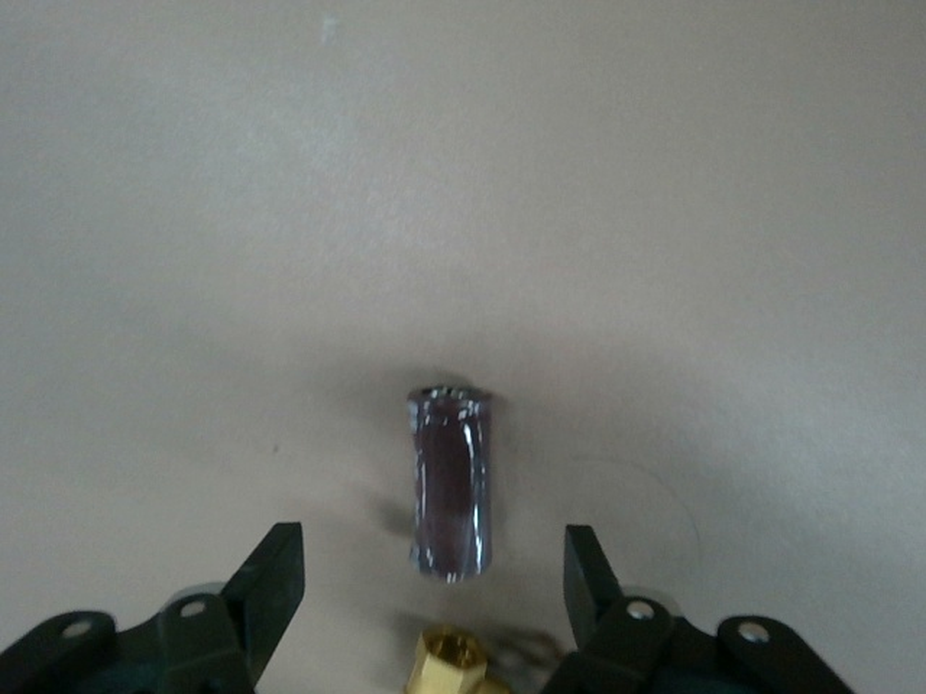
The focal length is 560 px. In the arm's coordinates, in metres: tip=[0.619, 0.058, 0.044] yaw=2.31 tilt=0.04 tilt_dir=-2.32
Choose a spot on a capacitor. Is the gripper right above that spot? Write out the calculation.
Capacitor: pixel (450, 480)
Going straight down, the gripper lands at: (437, 532)
Offset right in the image ≈ 0.006 m
Offset up in the image ≈ 0.018 m
Image right, in the arm's axes = (cos(yaw), sin(yaw)) = (cos(2.31), sin(2.31)) = (-0.674, 0.739)
Image up, in the arm's axes = (-sin(yaw), cos(yaw)) = (-0.739, -0.674)
Move = offset right * image right + offset up * image up = 0.006 * (-0.674, 0.739) + 0.018 * (-0.739, -0.674) = (-0.017, -0.008) m
Target = tip + move = (0.619, 0.058) + (-0.017, -0.008) = (0.602, 0.050) m
Length of the move = sqrt((-0.017)^2 + (-0.008)^2) = 0.019 m
Lined up (within 0.02 m)? 0.019 < 0.02, so yes
